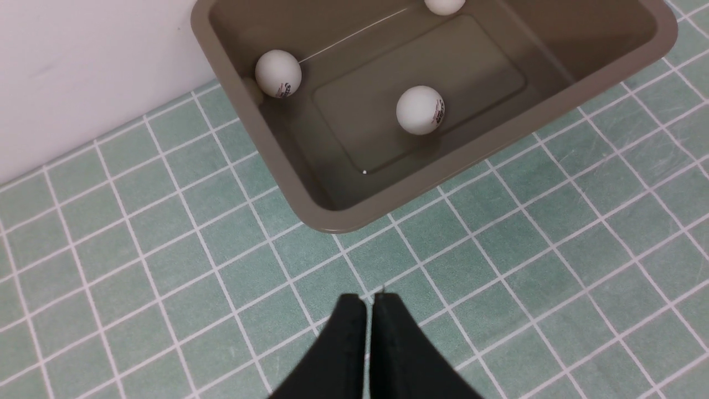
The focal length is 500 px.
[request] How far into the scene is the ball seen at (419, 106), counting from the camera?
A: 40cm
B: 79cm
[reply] A: 40cm
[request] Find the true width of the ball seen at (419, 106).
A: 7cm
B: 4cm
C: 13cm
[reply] B: 4cm
